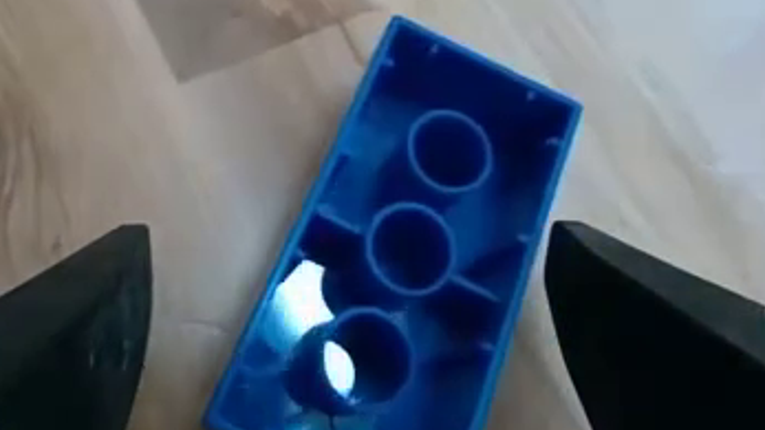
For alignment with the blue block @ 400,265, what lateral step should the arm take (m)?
right: 0.008m

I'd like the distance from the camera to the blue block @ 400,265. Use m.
0.111m

